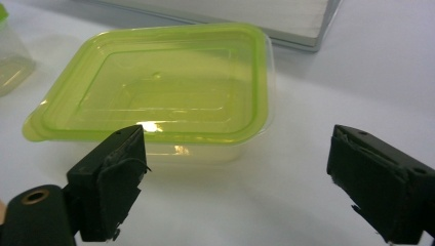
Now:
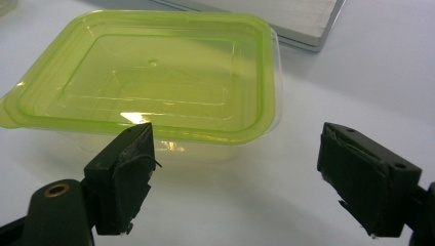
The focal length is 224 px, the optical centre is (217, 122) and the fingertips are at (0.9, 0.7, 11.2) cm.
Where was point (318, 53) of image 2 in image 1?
[316, 53]
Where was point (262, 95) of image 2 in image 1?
[255, 97]
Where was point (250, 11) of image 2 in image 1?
[248, 18]
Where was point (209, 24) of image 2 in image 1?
[206, 35]
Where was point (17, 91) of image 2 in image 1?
[41, 109]
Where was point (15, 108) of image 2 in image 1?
[40, 123]
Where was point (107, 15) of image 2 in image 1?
[114, 35]
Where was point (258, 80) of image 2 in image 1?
[253, 83]
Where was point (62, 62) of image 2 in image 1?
[77, 80]
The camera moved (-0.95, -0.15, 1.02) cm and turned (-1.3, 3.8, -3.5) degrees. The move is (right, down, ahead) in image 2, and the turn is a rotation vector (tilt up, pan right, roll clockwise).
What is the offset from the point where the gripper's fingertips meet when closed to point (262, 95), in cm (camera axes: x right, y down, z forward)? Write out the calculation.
In image 1: (255, 97)
Lens distortion: small
With the camera's turn undone = (255, 97) rotated by (1.3, -3.8, 3.5) degrees = (242, 94)
Shift in x = 242 - 262 = -20 px
Pixels from centre = 242 - 217 = 25 px
Depth = (focal length * move right - pixels from centre * move ahead) / shift = (224 * (-0.95) - 25 * 1.02) / (-20) = (-212.8 - 25.5) / (-20) = -238.3 / (-20) = 11.9 cm
Right of the camera = (x - centre x) * depth / focal length = (262 - 217) * 11.9 / 224 = 2.4 cm
Down from the camera = (y - centre y) * depth / focal length = (95 - 122) * 11.9 / 224 = -1.4 cm
From the fingertips = (right, down, depth) - fingertips = (2.4, -1.4, 11.9) - (0.9, 0.7, 11.2) = (1.5, -2.1, 0.7) cm
Between the fingers? no
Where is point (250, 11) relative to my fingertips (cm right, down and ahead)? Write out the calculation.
In image 1: (248, 18)
Lens distortion: small
With the camera's turn undone = (248, 18) rotated by (1.3, -3.8, 3.5) degrees = (240, 14)
Shift in x = 240 - 250 = -10 px
Pixels from centre = 240 - 217 = 23 px
Depth = (focal length * move right - pixels from centre * move ahead) / shift = (224 * (-0.95) - 23 * 1.02) / (-10) = (-212.8 - 23.46) / (-10) = -236.26 / (-10) = 23.6 cm
Right of the camera: about 3.6 cm
Down from the camera: about -11.8 cm
From the fingertips = (right, down, depth) - fingertips = (3.6, -11.8, 23.6) - (0.9, 0.7, 11.2) = (2.7, -12.5, 12.4) cm
Between the fingers? no
